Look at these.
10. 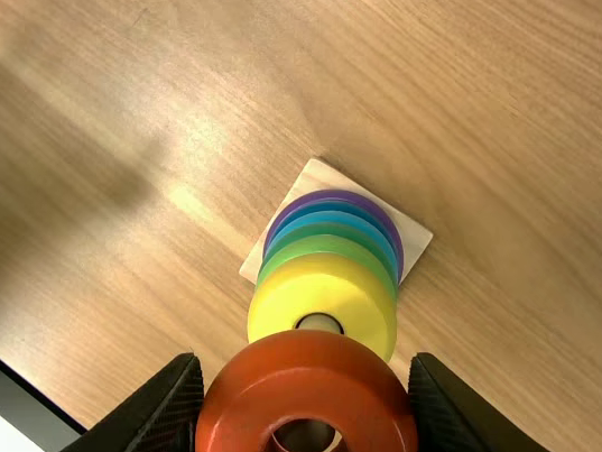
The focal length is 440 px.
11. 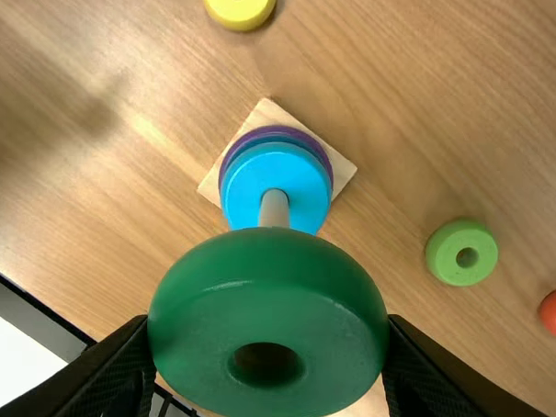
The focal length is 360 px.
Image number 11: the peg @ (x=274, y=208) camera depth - 17.8 cm
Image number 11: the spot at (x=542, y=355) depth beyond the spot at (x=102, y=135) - 6.3 cm
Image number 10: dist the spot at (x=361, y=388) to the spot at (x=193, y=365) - 3.4 cm
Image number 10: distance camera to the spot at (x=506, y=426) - 6.2 cm
